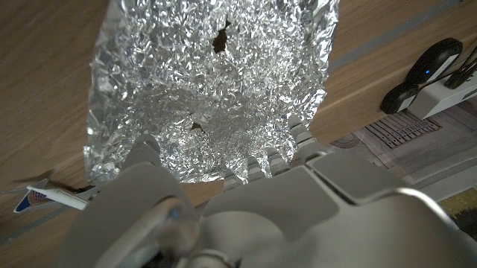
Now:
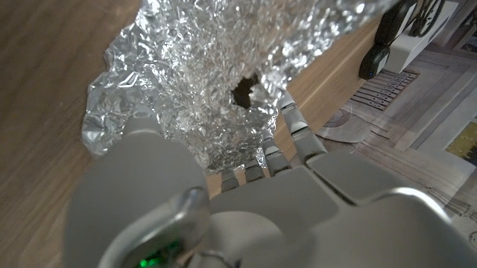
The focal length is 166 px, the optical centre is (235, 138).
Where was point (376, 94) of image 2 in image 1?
[392, 131]
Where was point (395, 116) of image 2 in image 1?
[402, 158]
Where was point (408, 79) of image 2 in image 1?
[429, 128]
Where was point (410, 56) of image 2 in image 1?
[438, 106]
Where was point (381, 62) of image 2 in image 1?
[406, 101]
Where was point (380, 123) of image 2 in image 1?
[385, 159]
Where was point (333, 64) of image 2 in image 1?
[356, 85]
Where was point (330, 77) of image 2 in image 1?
[350, 96]
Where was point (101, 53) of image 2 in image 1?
moved
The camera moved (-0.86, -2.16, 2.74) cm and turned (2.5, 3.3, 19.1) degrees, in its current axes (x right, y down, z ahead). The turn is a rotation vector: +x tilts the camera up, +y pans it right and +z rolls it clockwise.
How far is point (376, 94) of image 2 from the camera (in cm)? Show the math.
In image 1: (392, 131)
Lens distortion: small
With the camera's turn undone = (392, 131) rotated by (-2.5, -3.3, -19.1) degrees = (365, 92)
Disparity in x = 365 - 376 = -11 px
Pixels from centre = 365 - 235 = 130 px
Depth = (focal length * move right - pixels from centre * move ahead) / disparity = (166 * (-0.86) - 130 * 2.74) / (-11) = (-142.76 - 356.2) / (-11) = -498.96 / (-11) = 45.4 cm
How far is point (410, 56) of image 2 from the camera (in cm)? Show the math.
In image 1: (438, 106)
Lens distortion: small, but non-square pixels can throw off triangulation
Depth by eye: about 39.5 cm
